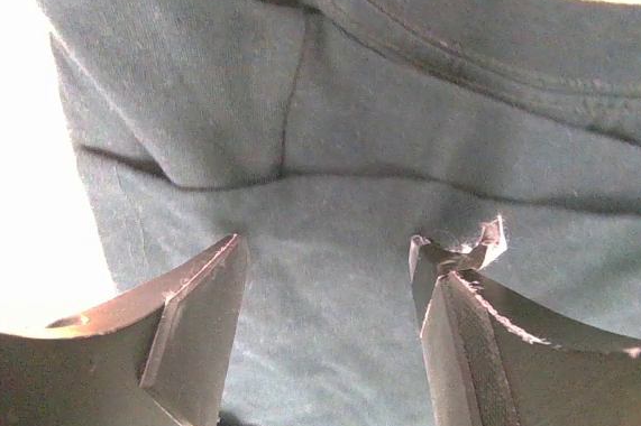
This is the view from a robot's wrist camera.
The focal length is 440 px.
### What is the distance that the fingertips are from the black cloth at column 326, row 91? I need it in millimeters.
Approximately 52 mm.

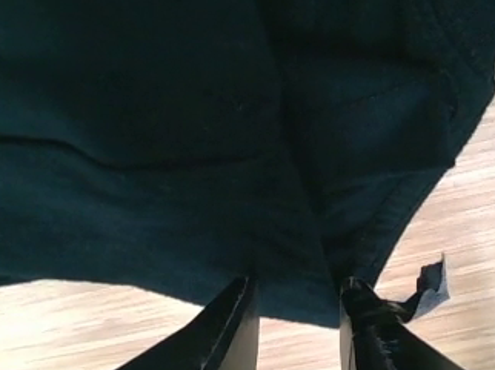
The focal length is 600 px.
### What is the distance that the fingertips are from the black cloth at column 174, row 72? I need it in millimeters.
Approximately 59 mm.

